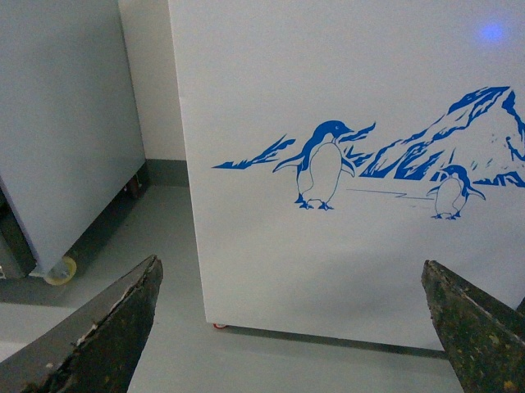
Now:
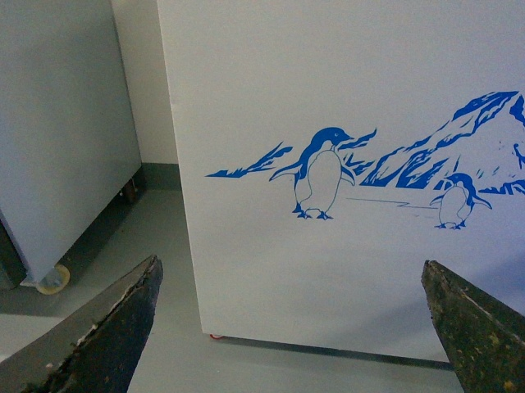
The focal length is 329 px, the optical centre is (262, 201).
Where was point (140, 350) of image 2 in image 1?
on the gripper
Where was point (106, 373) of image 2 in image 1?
on the gripper
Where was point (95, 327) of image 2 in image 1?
on the gripper
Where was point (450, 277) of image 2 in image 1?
on the gripper
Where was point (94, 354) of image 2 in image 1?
on the gripper
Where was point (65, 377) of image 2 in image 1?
on the gripper
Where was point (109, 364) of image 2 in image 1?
on the gripper
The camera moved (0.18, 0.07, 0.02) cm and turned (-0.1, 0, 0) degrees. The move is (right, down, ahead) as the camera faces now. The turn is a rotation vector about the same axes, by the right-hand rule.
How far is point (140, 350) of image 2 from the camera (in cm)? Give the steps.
Match in image 1: it moves with the camera, so can't triangulate
Depth: about 9.0 cm
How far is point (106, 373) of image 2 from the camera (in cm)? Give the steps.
Match in image 1: it moves with the camera, so can't triangulate
Depth: about 7.3 cm
